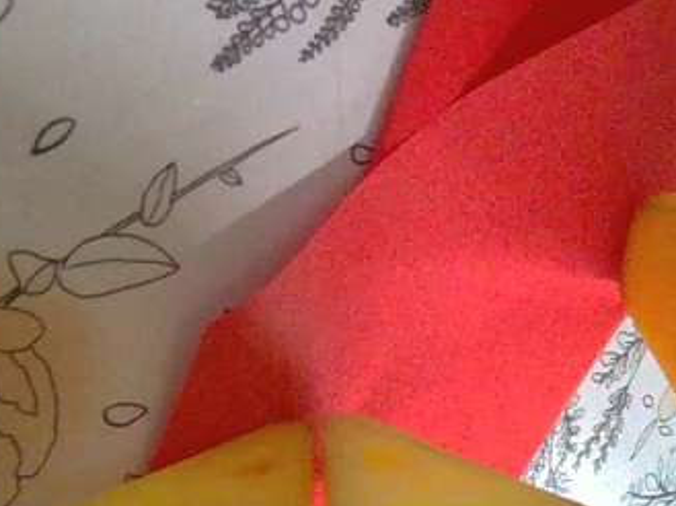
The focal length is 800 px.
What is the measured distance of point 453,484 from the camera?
0.076 m

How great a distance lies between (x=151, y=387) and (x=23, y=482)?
1.5 cm

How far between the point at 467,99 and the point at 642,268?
0.116 feet

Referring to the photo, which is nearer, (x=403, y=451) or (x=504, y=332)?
(x=403, y=451)

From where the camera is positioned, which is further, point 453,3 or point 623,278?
point 623,278

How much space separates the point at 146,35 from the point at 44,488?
1.75 inches

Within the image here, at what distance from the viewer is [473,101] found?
0.092 meters

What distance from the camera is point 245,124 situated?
80mm

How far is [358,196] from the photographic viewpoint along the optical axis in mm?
89

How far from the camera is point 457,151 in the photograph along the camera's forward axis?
0.093m

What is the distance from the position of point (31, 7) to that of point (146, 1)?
10mm

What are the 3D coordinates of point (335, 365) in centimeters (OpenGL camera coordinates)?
(0.0, -1.2, -9.3)

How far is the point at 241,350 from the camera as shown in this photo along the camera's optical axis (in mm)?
86

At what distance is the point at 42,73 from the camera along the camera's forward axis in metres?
0.065

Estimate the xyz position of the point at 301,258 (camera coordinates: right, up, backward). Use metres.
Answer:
(-0.004, 0.000, -0.087)

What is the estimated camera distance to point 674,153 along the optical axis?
0.110m

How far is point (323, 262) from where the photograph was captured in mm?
88

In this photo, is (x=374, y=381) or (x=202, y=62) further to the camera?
(x=374, y=381)

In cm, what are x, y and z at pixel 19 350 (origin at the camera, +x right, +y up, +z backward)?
(-2.9, -0.9, -7.2)

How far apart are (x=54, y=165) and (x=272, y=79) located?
2.4 centimetres
